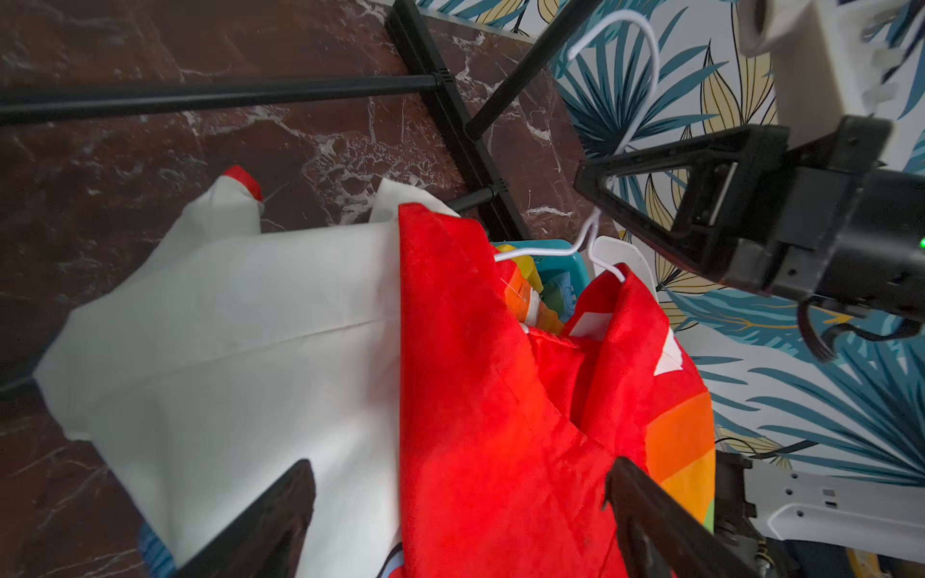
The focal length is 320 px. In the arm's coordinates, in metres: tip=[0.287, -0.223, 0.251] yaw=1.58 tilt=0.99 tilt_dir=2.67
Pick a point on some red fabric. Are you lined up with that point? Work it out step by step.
Red fabric: pixel (525, 410)
Spot straight below the gripper: (376, 453)
Gap right in the image ≈ 0.063 m
Gap up in the image ≈ 0.017 m
Image right, in the arm's axes = (cos(yaw), sin(yaw)) = (cos(1.58), sin(1.58)) = (-0.009, 1.000)
Image up, in the arm's axes = (-sin(yaw), cos(yaw)) = (-1.000, -0.009)
Move = gap right * image right + gap up * image up = 0.063 * (-0.009, 1.000) + 0.017 * (-1.000, -0.009) = (-0.018, 0.063) m
Target = tip + move = (0.287, -0.223) + (-0.018, 0.063) = (0.269, -0.160) m
Distance to move = sqrt((-0.018)^2 + 0.063^2) = 0.066 m
Lined up (within 0.02 m)? 0.066 >= 0.02, so no
